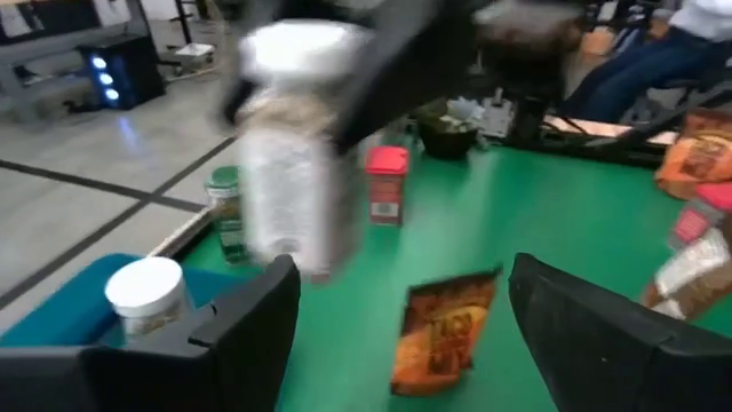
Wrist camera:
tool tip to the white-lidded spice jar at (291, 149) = 6.5 centimetres.
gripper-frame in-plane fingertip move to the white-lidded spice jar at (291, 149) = Left: 4.0 centimetres, up: 2.9 centimetres.
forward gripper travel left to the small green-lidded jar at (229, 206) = 25.6 centimetres.
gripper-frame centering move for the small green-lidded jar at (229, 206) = Left: 15.3 centimetres, down: 6.9 centimetres.
